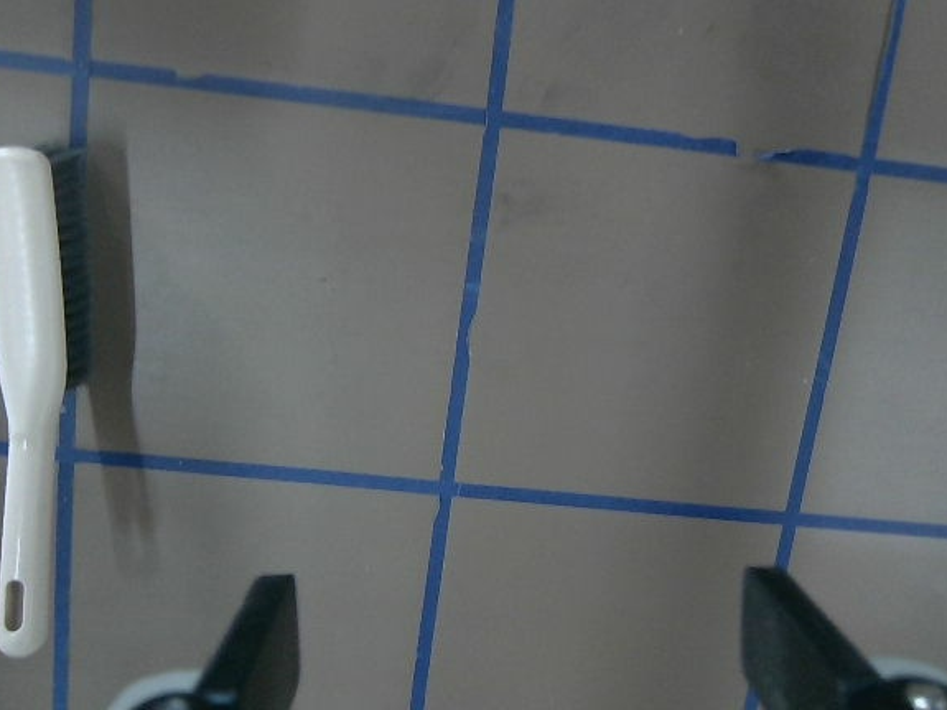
1. Tell me which way, left or right, the TCP should go for the white brush handle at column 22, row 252.
left
2. Compute the distance along the gripper's forward axis from the finger tips to the white brush handle. (Unit: centimeters) Just the number.
25.9
